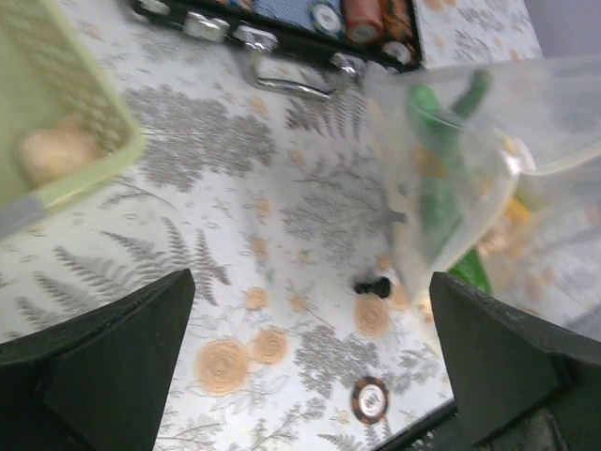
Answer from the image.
Pushing the garlic bulb near (60, 149) from its left side in the image, would it travel toward the middle or the edge of the photo?
Answer:
the middle
If the goal is to get the green basket near (10, 75) farther from the photo's vertical midline, should I tap its right or left side?
Answer:
right
After a horizontal flip (left swapped with right), which half of the image would the part of the green basket near (10, 75) be in, right or left?
Answer:
right
